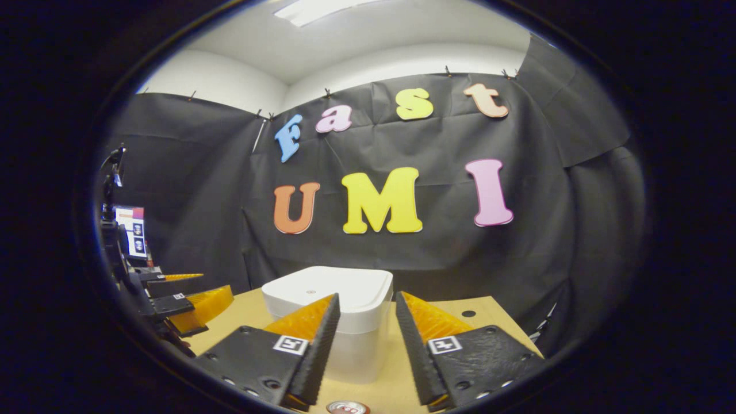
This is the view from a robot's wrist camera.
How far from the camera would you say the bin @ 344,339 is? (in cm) It's about 20.5 cm away.
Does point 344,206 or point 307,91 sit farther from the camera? Point 307,91 is further.
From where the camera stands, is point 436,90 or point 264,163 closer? Should be point 436,90.
